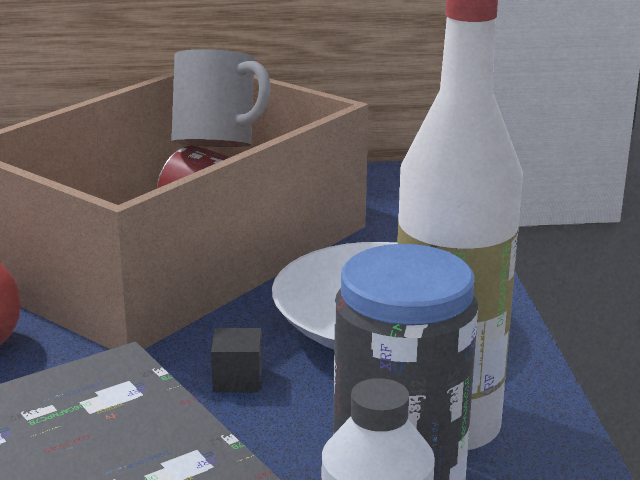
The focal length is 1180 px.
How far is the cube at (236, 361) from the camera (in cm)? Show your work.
Real size ≈ 4.6 cm
Edges: (236, 328), (236, 392)
Size in pixels = 392 - 328 = 64 px
Distance = focal length * real size / size in pixels = 1180 * 4.6 / 64 = 84.8 cm
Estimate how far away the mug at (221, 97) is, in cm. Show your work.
Real size ≈ 8.5 cm
Edges: (219, 146), (223, 50)
Size in pixels = sqrt((223 - 219)^2 + (146 - 50)^2) = 96 px
Distance = focal length * real size / size in pixels = 1180 * 8.5 / 96 = 104.5 cm
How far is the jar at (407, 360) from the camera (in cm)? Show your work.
Real size ≈ 8.1 cm
Edges: (334, 355), (473, 365)
Size in pixels = sqrt((473 - 334)^2 + (365 - 355)^2) = 139 px
Distance = focal length * real size / size in pixels = 1180 * 8.1 / 139 = 68.8 cm
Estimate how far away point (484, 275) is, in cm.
72.6
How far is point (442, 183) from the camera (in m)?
0.70
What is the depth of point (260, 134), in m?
1.13
